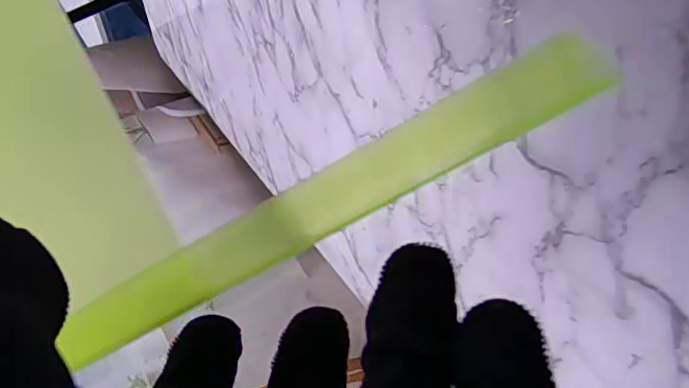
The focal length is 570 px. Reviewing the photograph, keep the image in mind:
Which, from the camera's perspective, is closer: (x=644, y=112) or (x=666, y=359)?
(x=644, y=112)

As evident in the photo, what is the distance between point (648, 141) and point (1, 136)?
0.719 ft

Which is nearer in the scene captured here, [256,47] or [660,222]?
[660,222]

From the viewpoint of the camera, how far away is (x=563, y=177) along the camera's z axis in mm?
267

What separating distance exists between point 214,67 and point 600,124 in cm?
52.3

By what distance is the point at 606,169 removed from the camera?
245 millimetres

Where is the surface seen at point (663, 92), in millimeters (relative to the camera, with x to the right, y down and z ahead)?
(101, -31, 215)

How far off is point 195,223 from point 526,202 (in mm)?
476

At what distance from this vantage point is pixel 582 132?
24.9 cm

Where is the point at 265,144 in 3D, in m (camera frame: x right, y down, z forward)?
(-0.087, -0.052, 0.622)

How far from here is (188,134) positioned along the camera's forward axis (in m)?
0.765

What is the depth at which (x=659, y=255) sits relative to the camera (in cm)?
23.9

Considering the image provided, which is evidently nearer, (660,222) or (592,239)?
(660,222)

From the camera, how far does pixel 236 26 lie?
22.13 inches

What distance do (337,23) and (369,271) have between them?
0.210m

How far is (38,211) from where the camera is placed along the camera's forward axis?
0.531 feet

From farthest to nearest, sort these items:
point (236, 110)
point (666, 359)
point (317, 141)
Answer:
point (236, 110) > point (317, 141) > point (666, 359)

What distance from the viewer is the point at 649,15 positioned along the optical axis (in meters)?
0.210

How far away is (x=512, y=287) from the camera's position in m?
0.328

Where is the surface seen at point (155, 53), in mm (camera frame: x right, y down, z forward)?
(-313, -231, 938)

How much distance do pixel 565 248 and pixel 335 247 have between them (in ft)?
0.962

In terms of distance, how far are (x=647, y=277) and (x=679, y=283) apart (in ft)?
0.041

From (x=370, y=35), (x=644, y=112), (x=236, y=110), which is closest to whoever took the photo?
(x=644, y=112)
